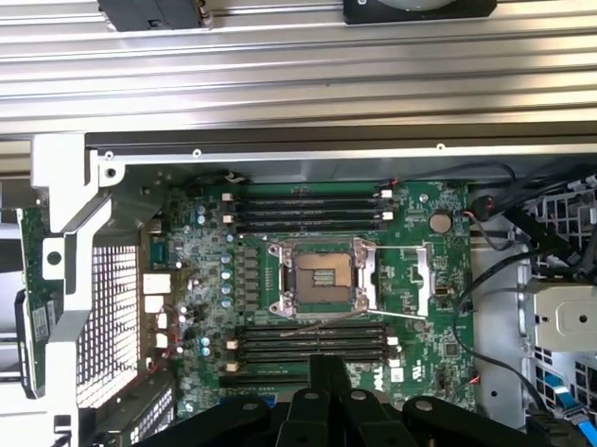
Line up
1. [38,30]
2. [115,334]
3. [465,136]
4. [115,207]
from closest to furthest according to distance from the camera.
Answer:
[465,136] → [115,207] → [115,334] → [38,30]

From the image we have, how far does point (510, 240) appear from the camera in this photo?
37.2 centimetres

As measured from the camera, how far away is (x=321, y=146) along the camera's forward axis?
0.212 m

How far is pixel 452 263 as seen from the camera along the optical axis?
1.170 ft

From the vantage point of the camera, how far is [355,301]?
35.2 centimetres

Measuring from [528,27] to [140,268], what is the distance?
0.459m

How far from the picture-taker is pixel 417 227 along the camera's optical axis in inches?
14.11

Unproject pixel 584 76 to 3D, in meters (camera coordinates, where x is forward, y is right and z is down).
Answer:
(0.389, 0.300, -0.155)

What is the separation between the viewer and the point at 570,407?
0.256 m

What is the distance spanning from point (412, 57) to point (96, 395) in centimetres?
41.2

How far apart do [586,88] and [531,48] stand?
0.071 m

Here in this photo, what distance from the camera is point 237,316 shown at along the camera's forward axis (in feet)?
1.165

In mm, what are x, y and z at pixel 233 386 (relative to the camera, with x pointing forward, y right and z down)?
(347, -61, 153)

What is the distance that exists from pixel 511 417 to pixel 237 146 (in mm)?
372

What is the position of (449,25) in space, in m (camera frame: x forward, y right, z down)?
(0.392, 0.160, -0.210)

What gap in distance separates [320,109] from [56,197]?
0.853ft

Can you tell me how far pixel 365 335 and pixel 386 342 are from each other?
2.0 cm

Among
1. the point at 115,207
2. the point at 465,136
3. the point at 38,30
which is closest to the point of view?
the point at 465,136

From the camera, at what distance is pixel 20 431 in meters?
0.365

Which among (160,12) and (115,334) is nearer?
(115,334)

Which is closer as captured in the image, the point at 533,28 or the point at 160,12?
the point at 160,12

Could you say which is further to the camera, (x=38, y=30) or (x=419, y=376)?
(x=38, y=30)

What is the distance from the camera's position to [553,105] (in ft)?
1.271
